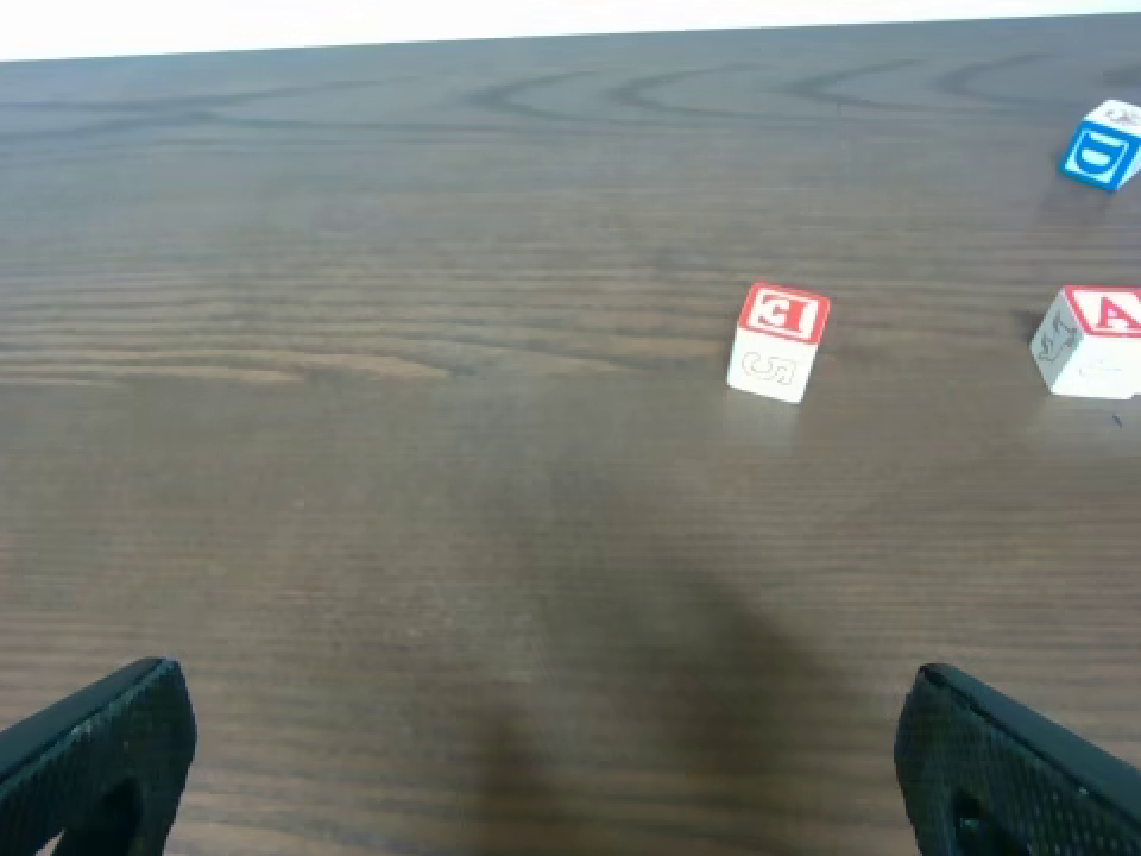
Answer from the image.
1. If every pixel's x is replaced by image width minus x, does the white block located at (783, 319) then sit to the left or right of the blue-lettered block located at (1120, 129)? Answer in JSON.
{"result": "right"}
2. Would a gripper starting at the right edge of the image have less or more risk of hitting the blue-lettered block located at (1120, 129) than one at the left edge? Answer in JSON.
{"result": "more"}
